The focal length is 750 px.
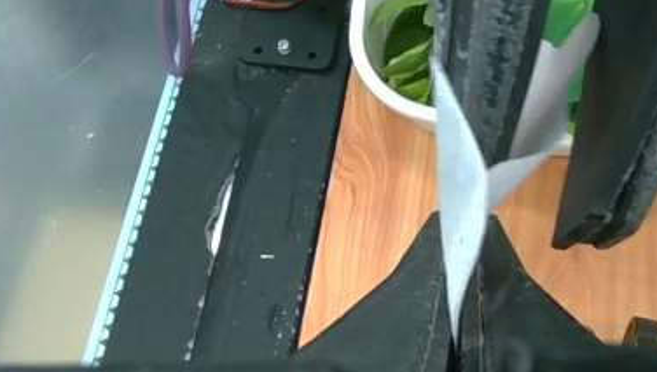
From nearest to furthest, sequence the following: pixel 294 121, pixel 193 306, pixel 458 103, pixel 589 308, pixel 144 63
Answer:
pixel 458 103, pixel 589 308, pixel 193 306, pixel 294 121, pixel 144 63

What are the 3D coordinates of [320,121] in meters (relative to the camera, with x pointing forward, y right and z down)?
(0.541, -0.003, -0.046)

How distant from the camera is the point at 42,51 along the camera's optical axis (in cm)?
59.8

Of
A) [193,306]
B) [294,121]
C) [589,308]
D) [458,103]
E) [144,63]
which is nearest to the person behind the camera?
[458,103]

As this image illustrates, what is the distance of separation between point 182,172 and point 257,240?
0.074 metres

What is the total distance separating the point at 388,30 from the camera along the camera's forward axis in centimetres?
49.3

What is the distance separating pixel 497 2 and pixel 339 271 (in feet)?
1.420

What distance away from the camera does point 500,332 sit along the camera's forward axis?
86mm

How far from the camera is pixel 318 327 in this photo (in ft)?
1.620

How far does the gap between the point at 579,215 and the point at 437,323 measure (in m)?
0.024

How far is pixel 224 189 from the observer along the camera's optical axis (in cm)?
53.2

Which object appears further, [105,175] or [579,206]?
[105,175]

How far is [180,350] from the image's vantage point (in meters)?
0.499

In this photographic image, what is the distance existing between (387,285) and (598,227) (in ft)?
0.099

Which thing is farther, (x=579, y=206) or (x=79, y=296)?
(x=79, y=296)

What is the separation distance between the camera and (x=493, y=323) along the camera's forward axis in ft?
0.293

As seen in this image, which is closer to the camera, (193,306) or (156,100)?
(193,306)

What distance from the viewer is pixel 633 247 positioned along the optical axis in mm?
473

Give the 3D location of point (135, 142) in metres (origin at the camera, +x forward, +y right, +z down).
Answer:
(0.558, -0.132, -0.032)

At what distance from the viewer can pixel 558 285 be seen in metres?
0.474

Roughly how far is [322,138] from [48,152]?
19.3cm

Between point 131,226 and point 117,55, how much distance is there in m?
0.136

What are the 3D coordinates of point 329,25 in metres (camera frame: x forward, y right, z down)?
(0.560, 0.002, -0.119)
